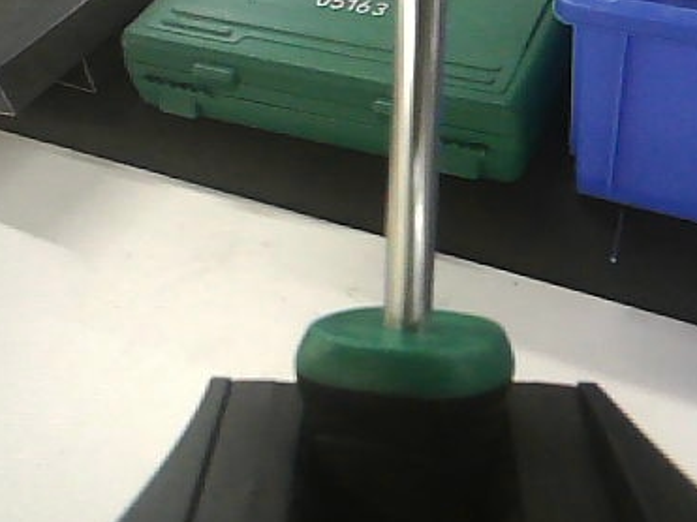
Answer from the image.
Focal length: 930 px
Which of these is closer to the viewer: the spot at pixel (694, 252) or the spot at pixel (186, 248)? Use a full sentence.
Of the spot at pixel (694, 252) and the spot at pixel (186, 248), the camera is closer to the spot at pixel (694, 252).
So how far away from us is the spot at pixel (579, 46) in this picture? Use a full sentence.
In camera coordinates, the spot at pixel (579, 46) has a depth of 57.2 cm.
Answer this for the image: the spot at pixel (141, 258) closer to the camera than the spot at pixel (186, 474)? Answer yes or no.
no
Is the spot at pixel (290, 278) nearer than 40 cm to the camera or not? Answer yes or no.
no
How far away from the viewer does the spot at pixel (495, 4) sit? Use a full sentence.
From the lens, the spot at pixel (495, 4) is about 71.2 cm away.
